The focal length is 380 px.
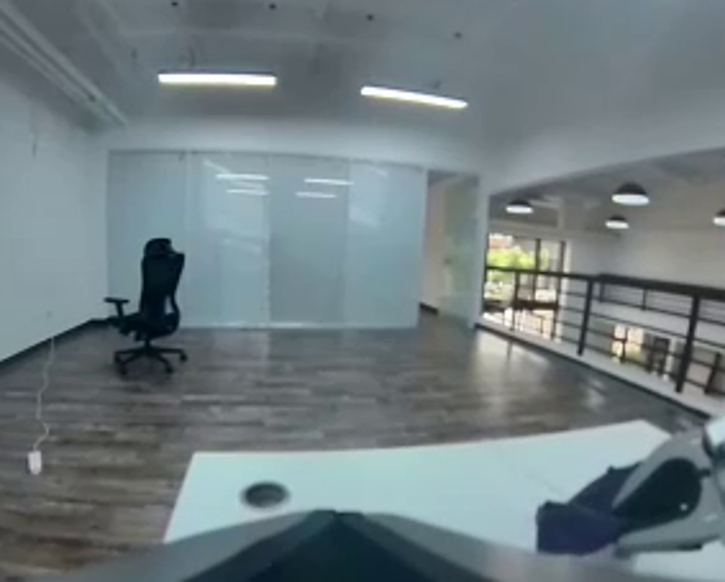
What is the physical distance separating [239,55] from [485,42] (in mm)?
2710

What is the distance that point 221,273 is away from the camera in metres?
4.38

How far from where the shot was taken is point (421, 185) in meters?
4.98

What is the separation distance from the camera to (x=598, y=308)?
417.1 cm

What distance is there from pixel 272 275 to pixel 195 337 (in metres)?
1.19

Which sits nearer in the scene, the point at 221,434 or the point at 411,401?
the point at 221,434

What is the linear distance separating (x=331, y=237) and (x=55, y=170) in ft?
10.25

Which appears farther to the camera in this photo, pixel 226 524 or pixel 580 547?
pixel 226 524

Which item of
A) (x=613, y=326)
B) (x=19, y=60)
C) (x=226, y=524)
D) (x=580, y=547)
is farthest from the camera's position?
(x=613, y=326)

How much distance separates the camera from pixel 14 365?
2.46m

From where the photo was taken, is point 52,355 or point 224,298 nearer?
point 52,355

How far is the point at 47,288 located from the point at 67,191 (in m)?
1.07

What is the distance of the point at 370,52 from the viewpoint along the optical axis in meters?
4.08

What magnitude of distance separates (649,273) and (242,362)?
16.970ft

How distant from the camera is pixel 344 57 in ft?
13.65

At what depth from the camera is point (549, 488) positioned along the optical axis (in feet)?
1.55

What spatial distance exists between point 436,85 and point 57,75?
419.6 centimetres

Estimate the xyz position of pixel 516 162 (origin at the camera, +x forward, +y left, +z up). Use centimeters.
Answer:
(462.6, -191.2, 160.0)

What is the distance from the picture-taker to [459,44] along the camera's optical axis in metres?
3.97

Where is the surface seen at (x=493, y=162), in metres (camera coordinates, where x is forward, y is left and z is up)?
(4.963, -1.731, 1.700)

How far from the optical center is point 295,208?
14.974 ft

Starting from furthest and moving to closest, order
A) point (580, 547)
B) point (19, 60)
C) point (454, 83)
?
point (454, 83)
point (19, 60)
point (580, 547)

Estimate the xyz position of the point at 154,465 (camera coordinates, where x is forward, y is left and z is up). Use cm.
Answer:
(156.0, 98.0, -82.3)
